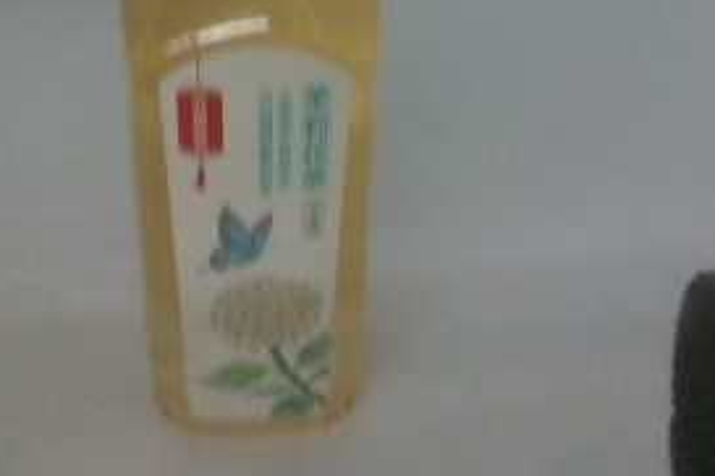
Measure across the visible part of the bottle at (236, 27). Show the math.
Actual size: about 5.6 cm
Opposite edges: (124, 27), (378, 27)
Apparent size = 378 - 124 = 254 px
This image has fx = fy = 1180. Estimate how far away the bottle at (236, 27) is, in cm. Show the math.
Depth = focal length * actual size / apparent size = 1180 * 5.6 / 254 = 26.0 cm
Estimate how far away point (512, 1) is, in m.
0.525
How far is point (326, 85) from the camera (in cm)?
26.0
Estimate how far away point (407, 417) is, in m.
0.336
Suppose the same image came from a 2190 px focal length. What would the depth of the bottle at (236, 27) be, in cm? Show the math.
Depth = focal length * actual size / apparent size = 2190 * 5.6 / 254 = 48.3 cm
